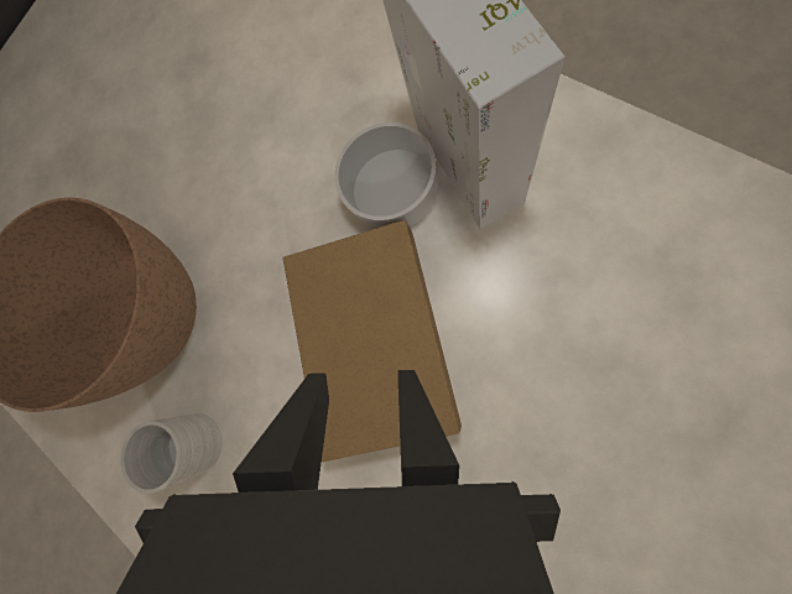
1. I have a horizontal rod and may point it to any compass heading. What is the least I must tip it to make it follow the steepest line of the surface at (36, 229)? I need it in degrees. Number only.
86
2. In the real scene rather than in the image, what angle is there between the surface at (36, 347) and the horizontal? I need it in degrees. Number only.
77
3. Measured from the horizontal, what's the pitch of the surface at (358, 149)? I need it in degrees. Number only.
87
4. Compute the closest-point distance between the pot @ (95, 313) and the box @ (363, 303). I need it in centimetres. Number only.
11.6
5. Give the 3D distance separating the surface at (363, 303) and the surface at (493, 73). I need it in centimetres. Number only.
22.8
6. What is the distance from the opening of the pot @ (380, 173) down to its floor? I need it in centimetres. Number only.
4.2
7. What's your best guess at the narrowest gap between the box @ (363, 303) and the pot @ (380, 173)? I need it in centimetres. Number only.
0.4
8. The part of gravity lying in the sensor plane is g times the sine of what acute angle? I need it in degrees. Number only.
15
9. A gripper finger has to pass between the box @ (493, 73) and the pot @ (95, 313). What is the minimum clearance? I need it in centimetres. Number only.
29.7
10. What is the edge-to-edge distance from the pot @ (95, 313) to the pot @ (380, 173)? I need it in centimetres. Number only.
19.2
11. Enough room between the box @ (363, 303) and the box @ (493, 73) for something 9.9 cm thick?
No
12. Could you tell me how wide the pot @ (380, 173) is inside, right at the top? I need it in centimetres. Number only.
9.7
